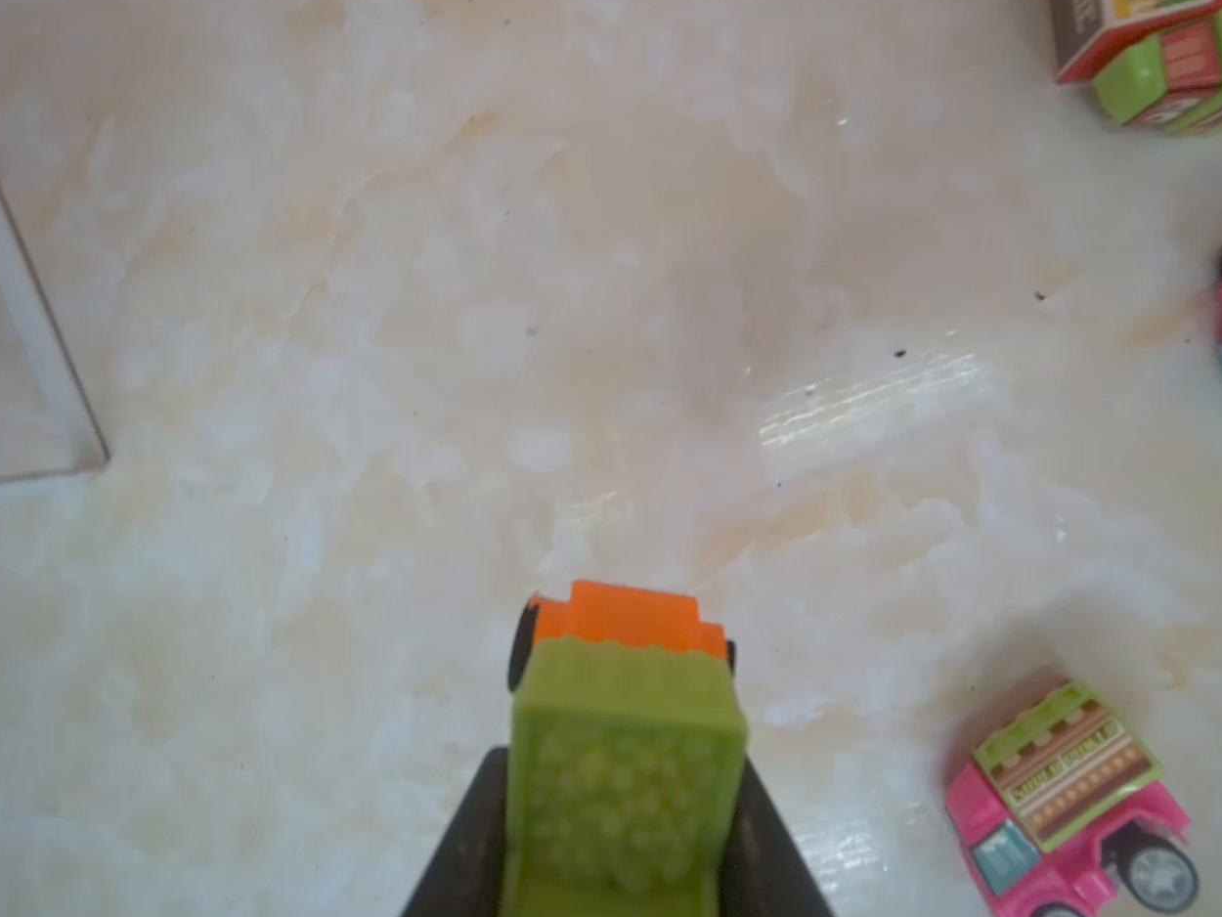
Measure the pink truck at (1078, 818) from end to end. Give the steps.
True size: about 4.3 cm
Edge pixels: (970, 873), (1158, 779)
Size in the image = sqrt((1158 - 970)^2 + (873 - 779)^2) = 210 px
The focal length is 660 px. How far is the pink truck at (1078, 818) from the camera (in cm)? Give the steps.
Distance from the camera = focal length * true size / size in the image = 660 * 4.3 / 210 = 13.5 cm
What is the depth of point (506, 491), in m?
0.184
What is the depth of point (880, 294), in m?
0.167
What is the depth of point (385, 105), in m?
0.189
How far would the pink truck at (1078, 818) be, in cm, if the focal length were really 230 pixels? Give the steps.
Distance from the camera = focal length * true size / size in the image = 230 * 4.3 / 210 = 4.7 cm
